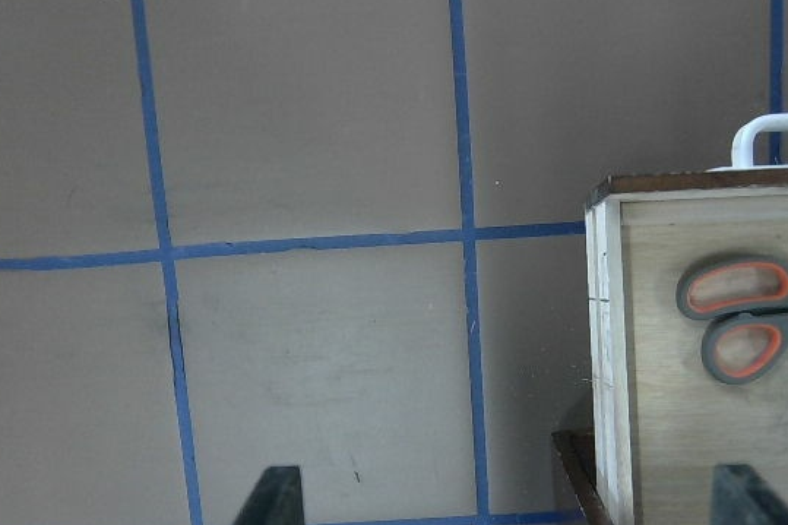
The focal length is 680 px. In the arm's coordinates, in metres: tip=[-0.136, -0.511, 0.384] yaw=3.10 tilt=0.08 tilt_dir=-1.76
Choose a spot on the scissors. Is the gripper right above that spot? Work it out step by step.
Scissors: at (762, 306)
Where the gripper would land: (477, 292)
Gap right in the picture: about 0.172 m
Gap up in the picture: about 0.003 m
Picture right, in the arm's axes = (cos(yaw), sin(yaw)) = (cos(3.10), sin(3.10)) = (-0.999, 0.042)
Picture up, in the arm's axes = (-sin(yaw), cos(yaw)) = (-0.042, -0.999)
Move = gap right * picture right + gap up * picture up = 0.172 * (-0.999, 0.042) + 0.003 * (-0.042, -0.999) = (-0.172, 0.004) m
Goal = tip + move = (-0.136, -0.511) + (-0.172, 0.004) = (-0.308, -0.507) m
Distance to move = sqrt((-0.172)^2 + 0.004^2) = 0.172 m
Lined up (within 0.02 m)? 0.172 >= 0.02, so no
